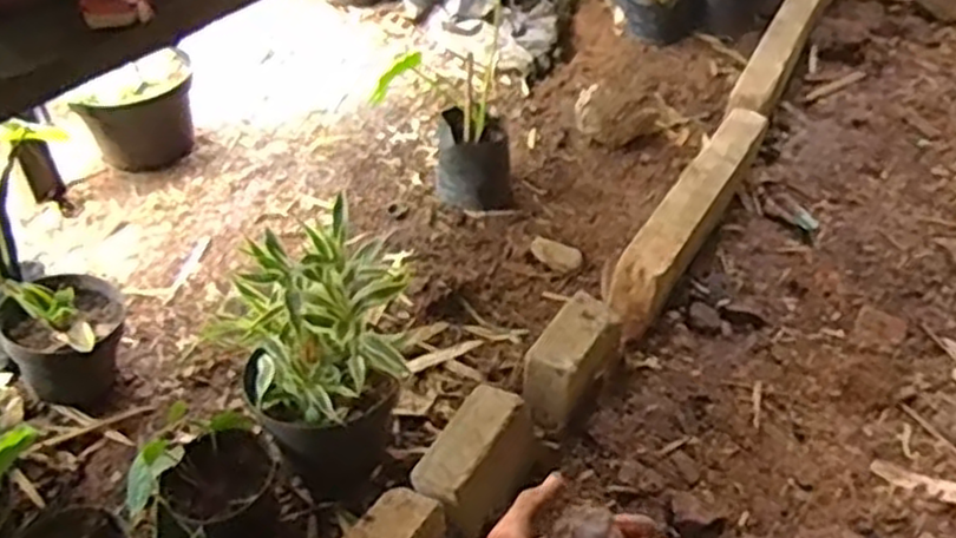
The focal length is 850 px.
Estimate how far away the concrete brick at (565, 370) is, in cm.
129.7
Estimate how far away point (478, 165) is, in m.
1.64
